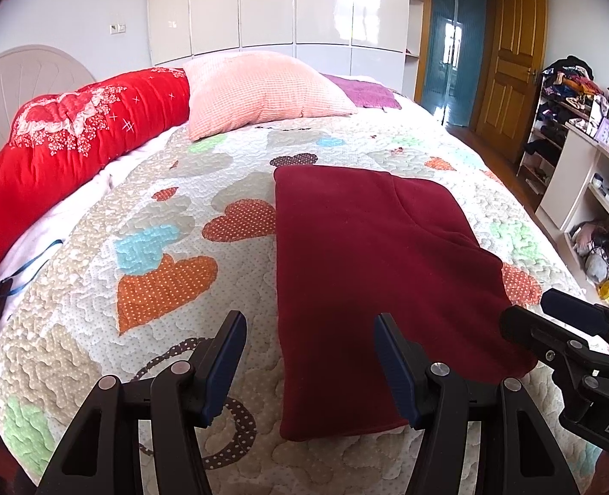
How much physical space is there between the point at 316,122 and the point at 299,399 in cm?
58.0

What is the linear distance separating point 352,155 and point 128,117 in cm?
51.2

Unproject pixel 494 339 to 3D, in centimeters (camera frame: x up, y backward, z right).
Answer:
(-5.5, -12.2, 11.5)

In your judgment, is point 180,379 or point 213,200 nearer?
point 180,379

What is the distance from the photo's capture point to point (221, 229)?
287mm

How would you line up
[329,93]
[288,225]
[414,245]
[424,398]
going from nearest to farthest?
[424,398], [414,245], [288,225], [329,93]

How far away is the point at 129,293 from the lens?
0.714 ft

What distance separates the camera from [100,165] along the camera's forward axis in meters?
0.444

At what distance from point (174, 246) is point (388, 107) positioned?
742mm

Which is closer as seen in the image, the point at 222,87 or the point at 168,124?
the point at 222,87

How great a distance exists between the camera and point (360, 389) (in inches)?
4.67

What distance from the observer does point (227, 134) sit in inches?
20.04

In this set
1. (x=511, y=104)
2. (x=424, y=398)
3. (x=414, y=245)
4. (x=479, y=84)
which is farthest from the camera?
(x=479, y=84)

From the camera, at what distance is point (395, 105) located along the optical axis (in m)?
0.712

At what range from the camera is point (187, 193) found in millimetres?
356

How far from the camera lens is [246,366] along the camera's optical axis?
0.171m

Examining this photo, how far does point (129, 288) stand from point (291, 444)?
0.685 ft

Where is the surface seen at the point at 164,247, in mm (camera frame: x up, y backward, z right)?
(1, -268, -157)

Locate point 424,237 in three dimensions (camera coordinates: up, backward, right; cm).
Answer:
(0.8, -18.9, 9.2)

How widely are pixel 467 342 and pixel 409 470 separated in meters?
0.092

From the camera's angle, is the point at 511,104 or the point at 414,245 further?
the point at 511,104

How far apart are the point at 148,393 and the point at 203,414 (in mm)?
22

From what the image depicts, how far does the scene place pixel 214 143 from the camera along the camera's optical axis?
47.7 centimetres
